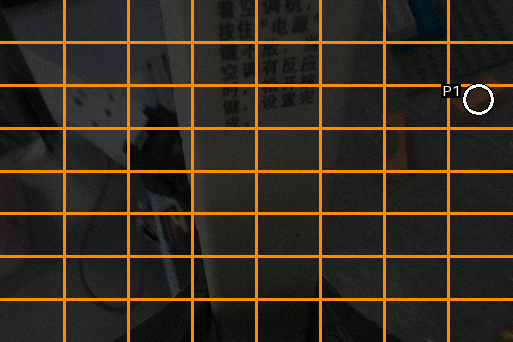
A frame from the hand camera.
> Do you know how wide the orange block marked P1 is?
1.4 inches
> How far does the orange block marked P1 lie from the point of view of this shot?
17.9 inches
